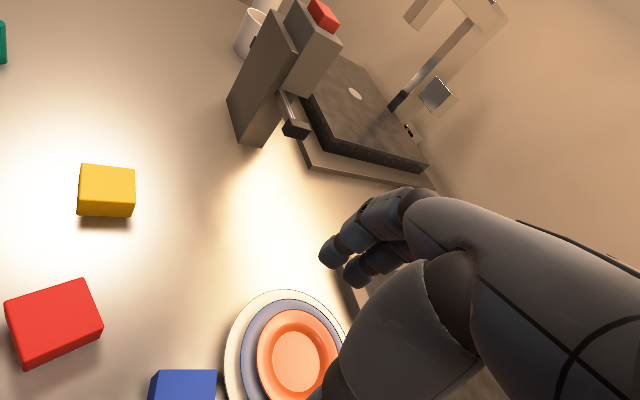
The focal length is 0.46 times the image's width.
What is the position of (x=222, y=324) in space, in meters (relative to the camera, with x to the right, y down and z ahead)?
(-0.108, 0.138, 0.335)

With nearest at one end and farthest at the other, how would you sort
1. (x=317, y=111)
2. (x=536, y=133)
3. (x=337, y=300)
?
(x=337, y=300), (x=317, y=111), (x=536, y=133)

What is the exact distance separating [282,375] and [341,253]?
0.228 m

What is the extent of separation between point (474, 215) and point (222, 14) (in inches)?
37.68

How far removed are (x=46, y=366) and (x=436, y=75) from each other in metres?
0.984

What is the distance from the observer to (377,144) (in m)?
0.733

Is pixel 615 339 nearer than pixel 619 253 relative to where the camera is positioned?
Yes

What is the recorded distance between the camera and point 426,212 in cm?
9.3

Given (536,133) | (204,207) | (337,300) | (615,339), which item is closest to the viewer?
(615,339)

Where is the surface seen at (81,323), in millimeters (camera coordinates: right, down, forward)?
(-191, 99, 242)

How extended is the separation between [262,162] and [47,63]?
31.9 cm

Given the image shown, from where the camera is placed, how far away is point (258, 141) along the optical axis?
1.794ft

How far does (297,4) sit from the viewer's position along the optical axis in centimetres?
44.3

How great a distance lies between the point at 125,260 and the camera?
317 millimetres

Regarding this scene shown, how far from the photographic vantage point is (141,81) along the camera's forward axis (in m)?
0.490

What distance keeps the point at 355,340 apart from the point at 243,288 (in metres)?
0.325

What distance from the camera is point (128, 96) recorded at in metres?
0.455

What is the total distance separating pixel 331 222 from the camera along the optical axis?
555 mm

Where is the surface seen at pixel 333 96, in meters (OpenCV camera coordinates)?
(0.034, -0.259, 0.756)

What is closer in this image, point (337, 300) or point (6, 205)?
point (6, 205)

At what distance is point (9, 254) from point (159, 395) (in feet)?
0.598

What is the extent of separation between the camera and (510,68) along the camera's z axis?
88.7 centimetres
